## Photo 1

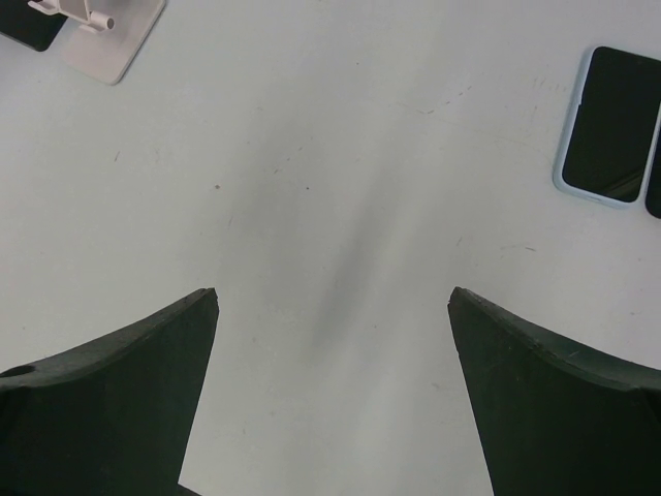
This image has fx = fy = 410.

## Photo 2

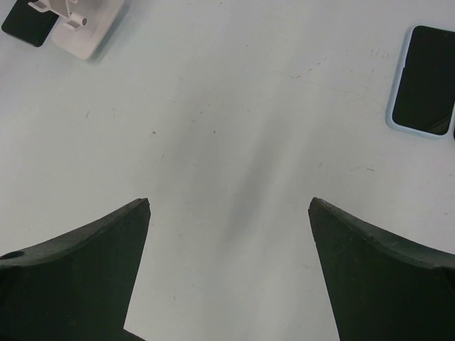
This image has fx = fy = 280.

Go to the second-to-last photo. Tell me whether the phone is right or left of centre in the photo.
Right.

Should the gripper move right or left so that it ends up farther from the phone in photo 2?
Left.

